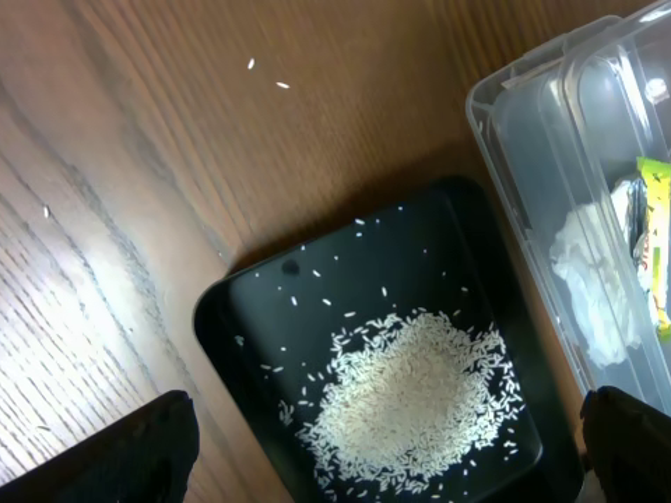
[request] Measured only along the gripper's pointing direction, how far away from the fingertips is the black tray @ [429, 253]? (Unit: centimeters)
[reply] I'd say 21.6 centimeters.
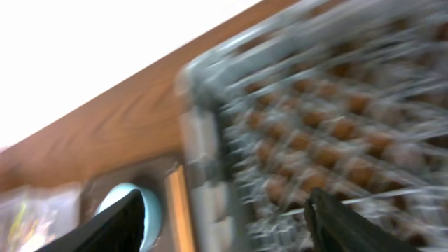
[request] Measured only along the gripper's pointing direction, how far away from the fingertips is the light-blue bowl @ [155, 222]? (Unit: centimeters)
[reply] I'd say 20.6 centimeters.
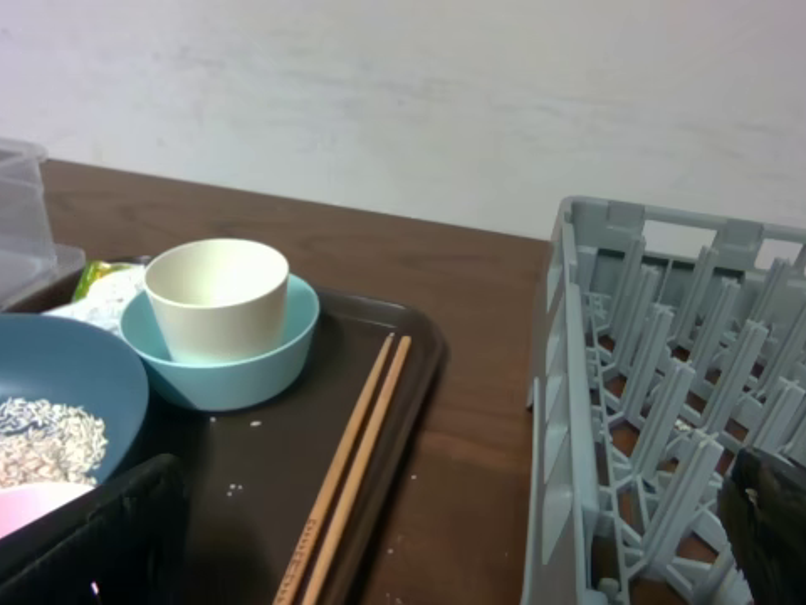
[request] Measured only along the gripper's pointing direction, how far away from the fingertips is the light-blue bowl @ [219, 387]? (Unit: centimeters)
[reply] I'd say 18.1 centimeters.
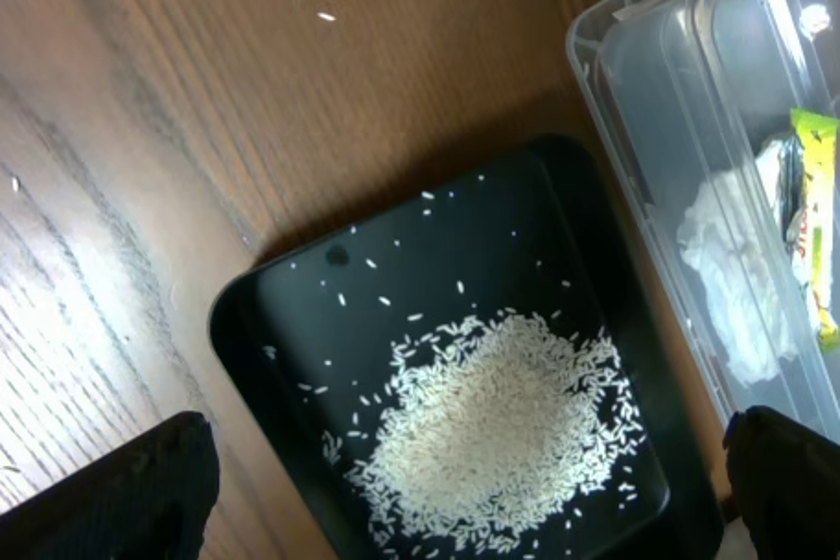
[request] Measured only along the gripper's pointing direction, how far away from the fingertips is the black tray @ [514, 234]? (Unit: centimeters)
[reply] I'd say 21.6 centimeters.
